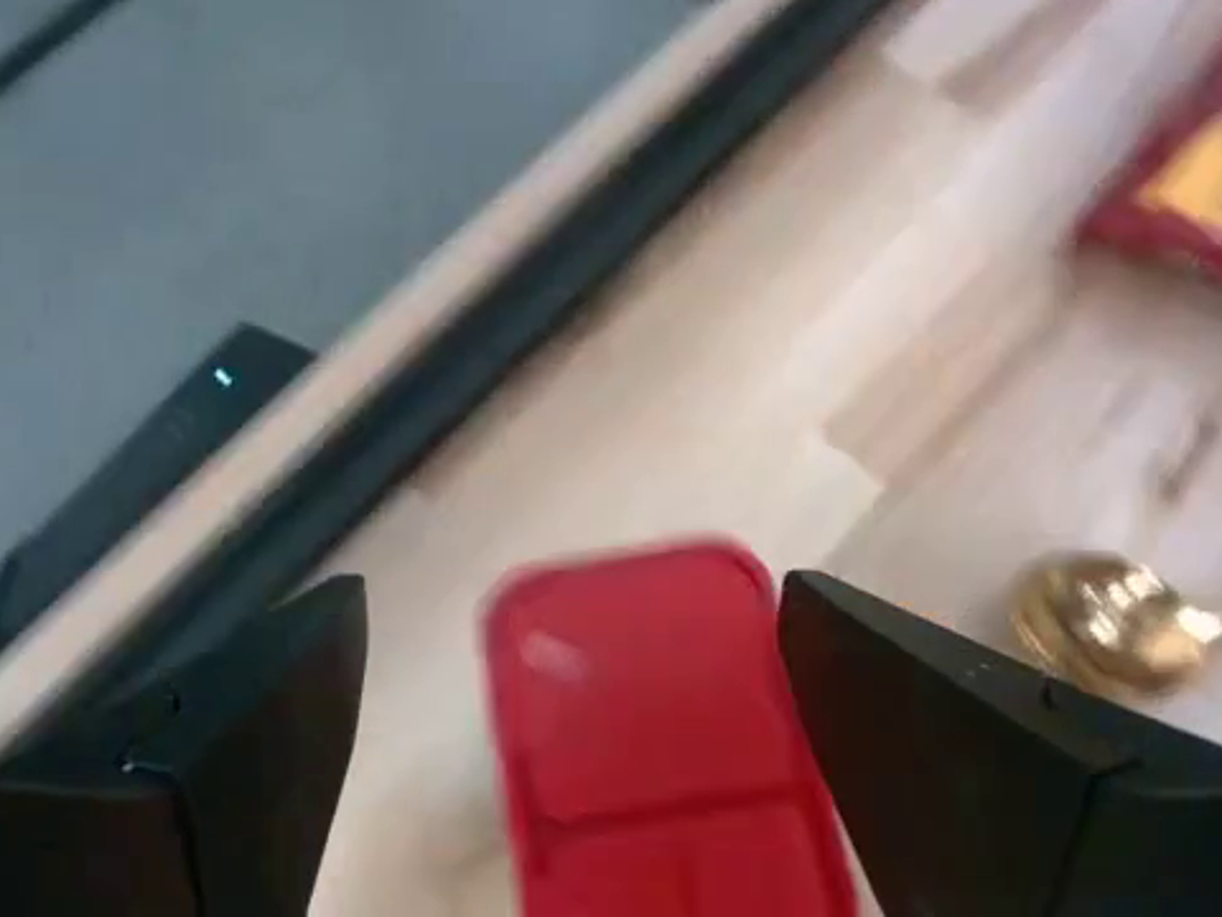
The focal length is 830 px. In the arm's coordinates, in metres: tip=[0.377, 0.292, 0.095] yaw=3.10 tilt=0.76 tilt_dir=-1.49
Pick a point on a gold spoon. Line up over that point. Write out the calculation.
Gold spoon: pixel (1118, 620)
Going straight down, the gripper lands at: (592, 638)
Error right in the image ≈ 0.116 m
Error up in the image ≈ 0.014 m
Image right, in the arm's axes = (cos(yaw), sin(yaw)) = (cos(3.10), sin(3.10)) = (-0.999, 0.042)
Image up, in the arm's axes = (-sin(yaw), cos(yaw)) = (-0.042, -0.999)
Move = error right * image right + error up * image up = 0.116 * (-0.999, 0.042) + 0.014 * (-0.042, -0.999) = (-0.116, -0.009) m
New position = tip + move = (0.377, 0.292) + (-0.116, -0.009) = (0.261, 0.283) m
Distance to move = sqrt((-0.116)^2 + (-0.009)^2) = 0.116 m
Lined up before moving (within 0.02 m)? 0.116 >= 0.02, so no
